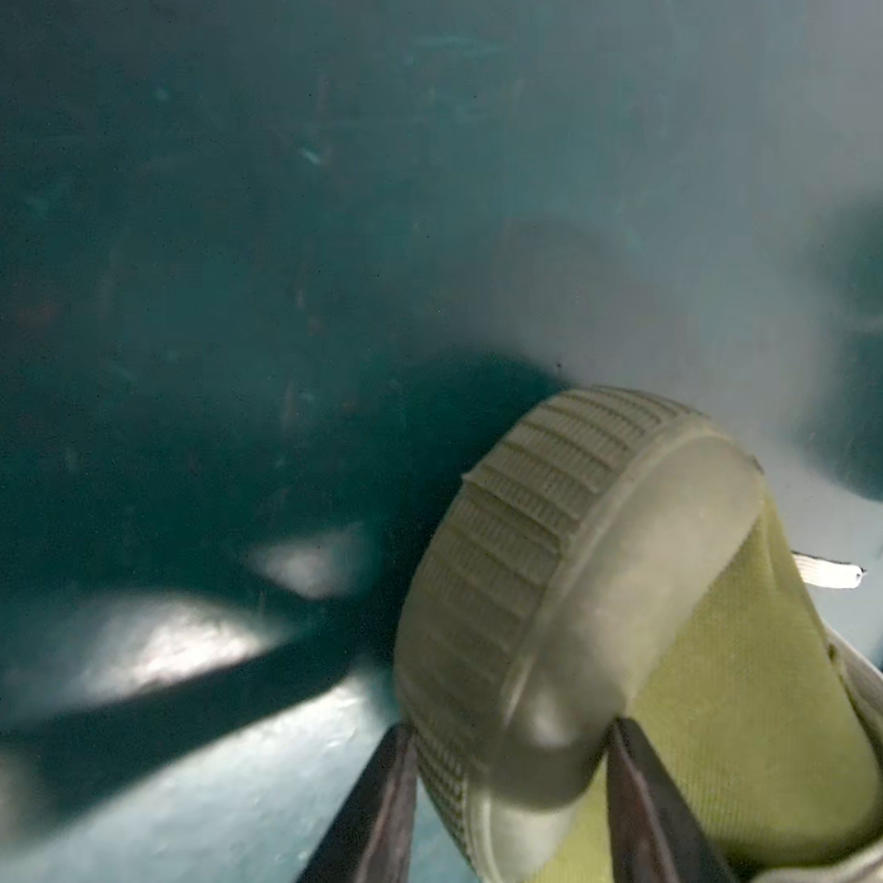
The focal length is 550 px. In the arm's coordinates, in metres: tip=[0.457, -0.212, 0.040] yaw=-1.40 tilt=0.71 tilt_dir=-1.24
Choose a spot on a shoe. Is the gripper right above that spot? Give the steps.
Shoe: pixel (607, 593)
Spot straight below the gripper: (510, 762)
Gap right in the picture ≈ 0.007 m
Gap up in the picture ≈ 0.035 m
Picture right, in the arm's axes = (cos(yaw), sin(yaw)) = (cos(-1.40), sin(-1.40)) = (0.170, -0.985)
Picture up, in the arm's axes = (-sin(yaw), cos(yaw)) = (0.985, 0.170)
Move = gap right × picture right + gap up × picture up = 0.007 × (0.170, -0.985) + 0.035 × (0.985, 0.170) = (0.036, -0.001) m
Target = tip + move = (0.457, -0.212) + (0.036, -0.001) = (0.493, -0.213) m
Length of the move = √(0.036² + (-0.001)²) = 0.036 m
Lined up (within 0.02 m)? 0.036 ≥ 0.02, so no
